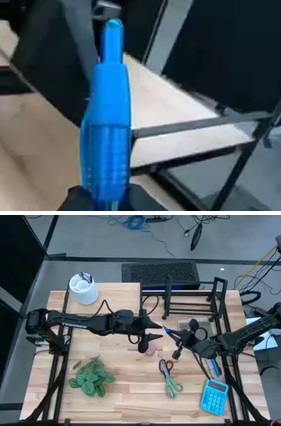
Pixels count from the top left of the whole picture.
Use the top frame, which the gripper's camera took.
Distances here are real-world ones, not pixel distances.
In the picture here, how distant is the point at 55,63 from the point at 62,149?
44.9 cm

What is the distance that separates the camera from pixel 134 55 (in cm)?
202.4

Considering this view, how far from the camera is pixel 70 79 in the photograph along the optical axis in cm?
13.6

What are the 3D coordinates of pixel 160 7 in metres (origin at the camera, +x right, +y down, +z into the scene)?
(0.084, -0.482, 1.965)

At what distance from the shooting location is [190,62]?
3.201m

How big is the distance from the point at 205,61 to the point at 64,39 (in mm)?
3042

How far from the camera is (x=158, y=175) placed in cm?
57.8

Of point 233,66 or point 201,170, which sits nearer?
point 201,170

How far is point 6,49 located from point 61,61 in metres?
0.376

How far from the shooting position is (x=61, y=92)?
140mm

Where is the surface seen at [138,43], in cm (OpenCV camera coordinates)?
(-2.3, -31.4, 199.7)

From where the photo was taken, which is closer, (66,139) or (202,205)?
(202,205)

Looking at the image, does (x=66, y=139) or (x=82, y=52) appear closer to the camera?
(x=82, y=52)

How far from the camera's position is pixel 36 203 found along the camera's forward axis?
17.74 inches

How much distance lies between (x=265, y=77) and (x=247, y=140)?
2.583 meters

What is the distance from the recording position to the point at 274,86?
288.9 cm

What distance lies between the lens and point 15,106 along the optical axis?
2.130 feet
